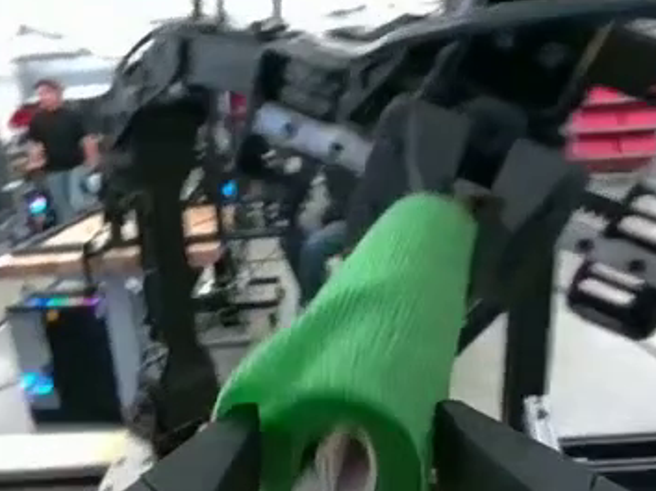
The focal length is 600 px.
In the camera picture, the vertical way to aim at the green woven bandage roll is up.
